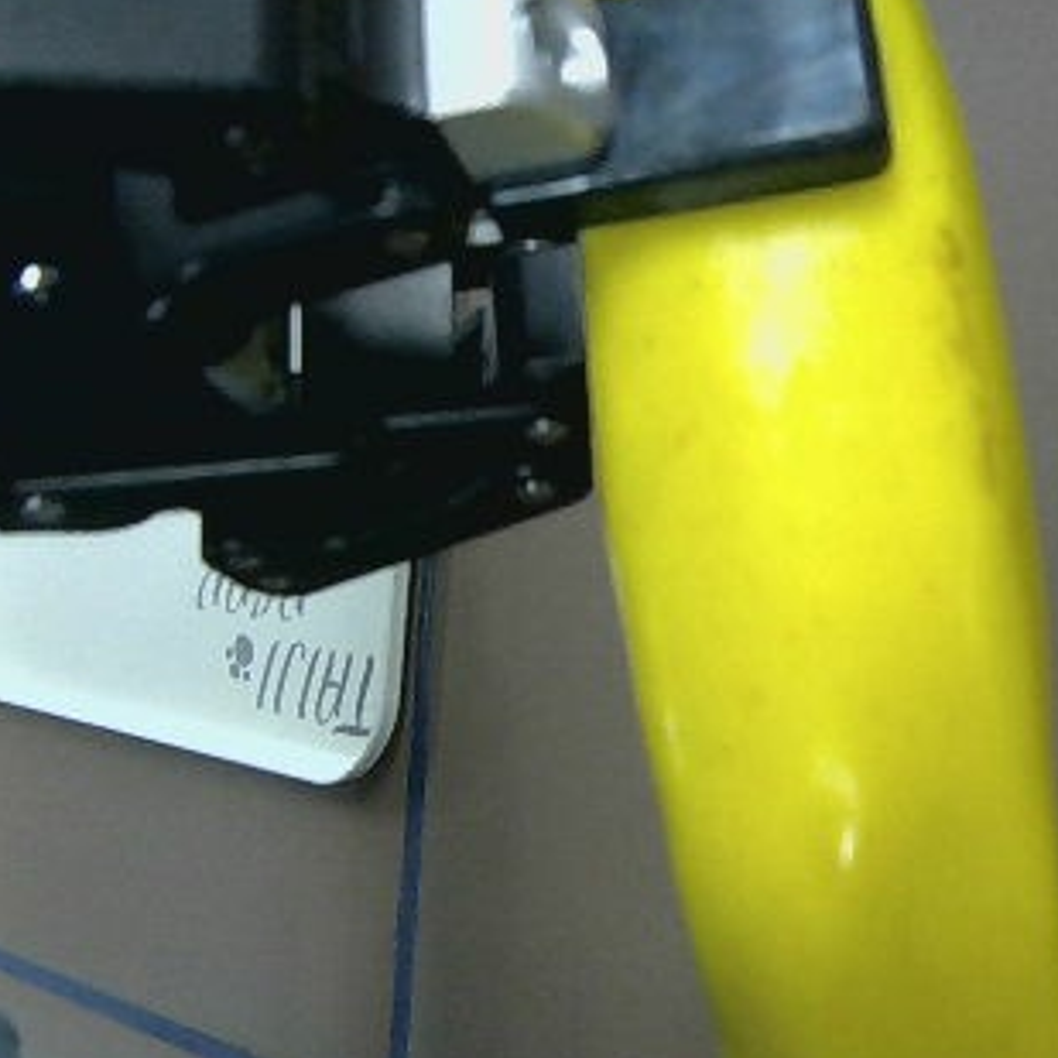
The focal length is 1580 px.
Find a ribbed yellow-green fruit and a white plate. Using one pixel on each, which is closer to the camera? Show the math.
Ribbed yellow-green fruit: pixel (813, 484), depth ≈ 13.0 cm
White plate: pixel (90, 628), depth ≈ 71.6 cm
Depths: 13.0 < 71.6
Closer: ribbed yellow-green fruit
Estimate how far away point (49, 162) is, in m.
0.136
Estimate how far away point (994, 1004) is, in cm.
12.8
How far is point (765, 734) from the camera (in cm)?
12.9
